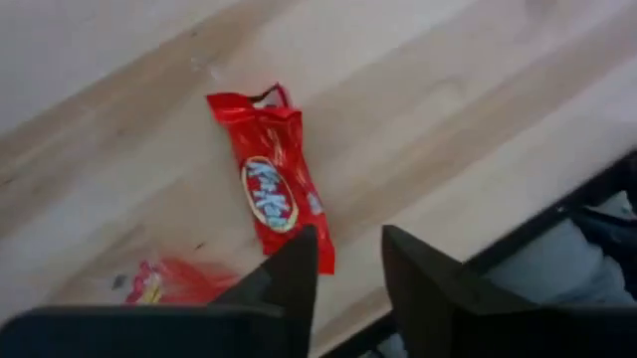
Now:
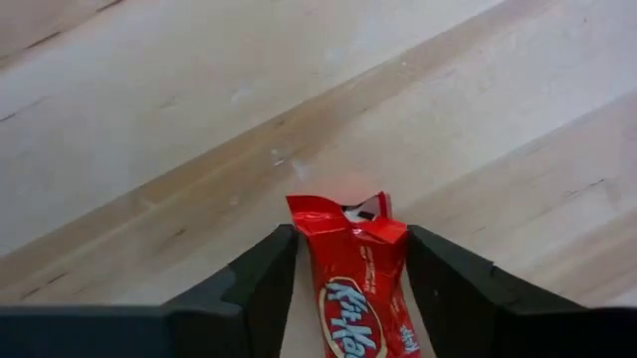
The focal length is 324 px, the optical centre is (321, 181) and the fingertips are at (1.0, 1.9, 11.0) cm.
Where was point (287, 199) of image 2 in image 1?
[207, 98]
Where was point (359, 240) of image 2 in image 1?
[266, 123]
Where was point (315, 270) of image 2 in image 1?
[235, 152]
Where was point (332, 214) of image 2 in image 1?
[244, 106]
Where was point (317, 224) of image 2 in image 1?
[232, 115]
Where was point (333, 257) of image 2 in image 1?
[248, 140]
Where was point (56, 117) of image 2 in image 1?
out of view
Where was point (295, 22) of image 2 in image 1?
out of view
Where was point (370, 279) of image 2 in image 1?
[278, 155]
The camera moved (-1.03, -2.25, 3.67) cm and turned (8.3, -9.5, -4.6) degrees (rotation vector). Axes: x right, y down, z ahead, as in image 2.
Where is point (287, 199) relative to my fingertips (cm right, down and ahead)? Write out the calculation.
Same point in image 1: (207, 98)
Lens distortion: small
Without the rotation = (207, 98) rotated by (-8.3, 9.5, 4.6) degrees = (271, 143)
Disparity in y = 143 − 199 = -56 px
Pixels from centre = 143 − 181 = -38 px
Depth = (focal length × move down − pixels from centre × move ahead) ÷ disparity = (324 × (-2.25) − (-38) × 3.67) ÷ (-56) = (-729 − (-139.46)) ÷ (-56) = -589.54 ÷ (-56) = 10.5 cm
Right of the camera = (x − centre x) × depth ÷ focal length = (287 − 321) × 10.5 ÷ 324 = -1.1 cm
Down from the camera = (y − centre y) × depth ÷ focal length = (199 − 181) × 10.5 ÷ 324 = 0.6 cm
Offset = (right, down, depth) − fingertips = (-1.1, 0.6, 10.5) − (1.0, 1.9, 11.0) = (-2.1, -1.3, -0.5) cm
Is that point where the fingertips would close? maybe
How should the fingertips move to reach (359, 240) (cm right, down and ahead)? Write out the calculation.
Same point in image 1: (266, 123)
Lens distortion: small
Without the rotation = (266, 123) rotated by (-8.3, 9.5, 4.6) degrees = (324, 169)
Disparity in y = 169 − 240 = -71 px
Pixels from centre = 169 − 181 = -12 px
Depth = (focal length × move down − pixels from centre × move ahead) ÷ disparity = (324 × (-2.25) − (-12) × 3.67) ÷ (-71) = (-729 − (-44.04)) ÷ (-71) = -684.96 ÷ (-71) = 9.6 cm
Right of the camera = (x − centre x) × depth ÷ focal length = (359 − 321) × 9.6 ÷ 324 = 1.1 cm
Down from the camera = (y − centre y) × depth ÷ focal length = (240 − 181) × 9.6 ÷ 324 = 1.7 cm
Offset = (right, down, depth) − fingertips = (1.1, 1.7, 9.6) − (1.0, 1.9, 11.0) = (0.1, -0.2, -1.4) cm
Is that point where the fingertips would close? yes
